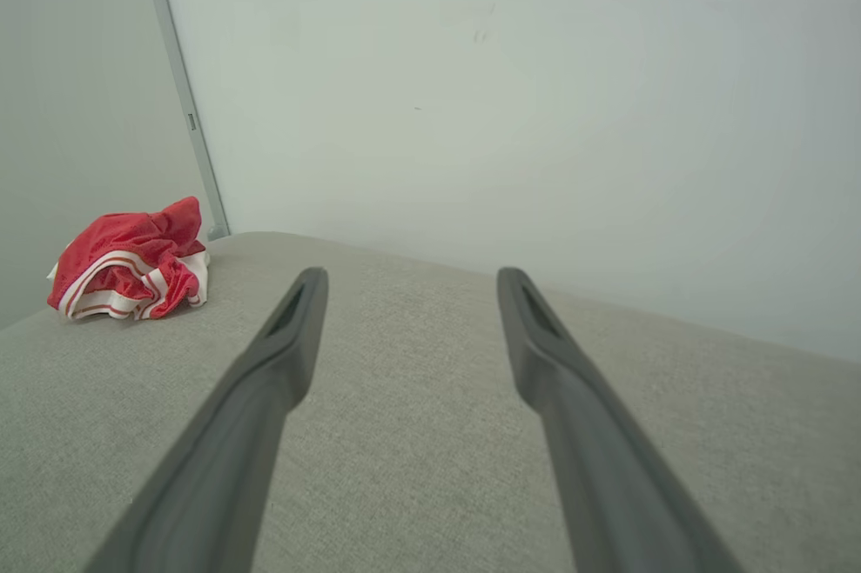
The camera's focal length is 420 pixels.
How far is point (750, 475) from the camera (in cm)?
22.6
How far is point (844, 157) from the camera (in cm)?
40.2
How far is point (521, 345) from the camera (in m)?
0.084
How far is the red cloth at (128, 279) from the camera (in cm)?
45.2
